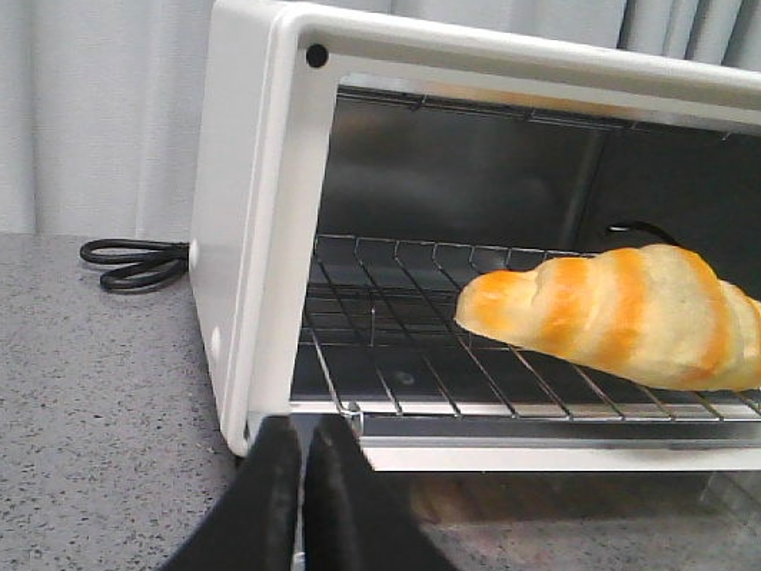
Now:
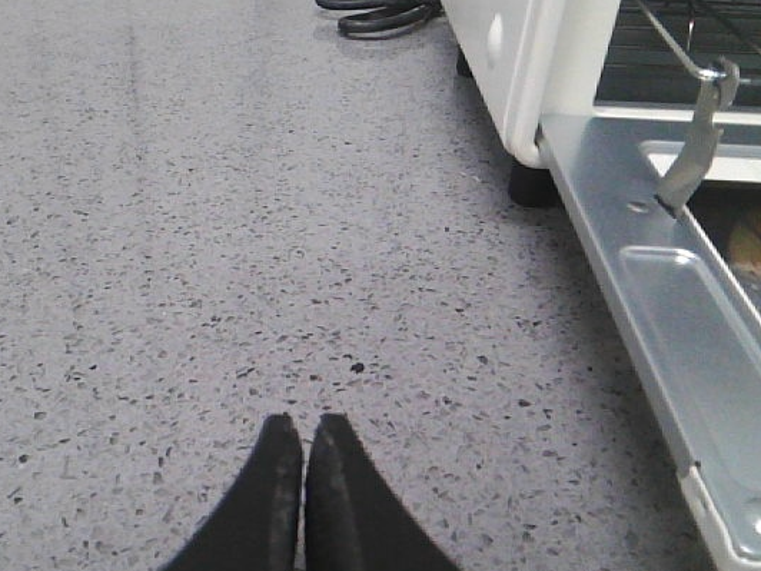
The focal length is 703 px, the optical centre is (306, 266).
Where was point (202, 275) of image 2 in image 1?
out of view
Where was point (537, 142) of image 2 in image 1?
[246, 437]
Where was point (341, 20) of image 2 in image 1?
[103, 277]
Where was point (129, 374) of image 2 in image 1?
out of view
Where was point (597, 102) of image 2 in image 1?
[292, 398]
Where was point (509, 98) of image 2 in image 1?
[225, 397]
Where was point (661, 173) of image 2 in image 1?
hidden
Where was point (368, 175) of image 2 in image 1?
[113, 453]
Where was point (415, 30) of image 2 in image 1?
[171, 284]
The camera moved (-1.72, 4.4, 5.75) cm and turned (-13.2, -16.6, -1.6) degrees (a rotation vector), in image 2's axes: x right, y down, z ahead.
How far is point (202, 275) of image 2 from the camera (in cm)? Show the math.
In image 1: out of view, so can't triangulate
Estimated depth ≈ 23.3 cm
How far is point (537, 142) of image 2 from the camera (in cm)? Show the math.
In image 1: (246, 437)
Lens distortion: small
With the camera's turn undone = (246, 437) rotated by (13.2, 16.6, 1.6) degrees = (449, 273)
Shift in y = 273 - 142 = 131 px
Pixels from centre = 273 - 266 = 7 px
Depth = (focal length * move down - pixels from centre * move ahead) / shift = (703 * 4.4 - 7 * 5.75) / 131 = (3093.2 - 40.25) / 131 = 3052.95 / 131 = 23.3 cm
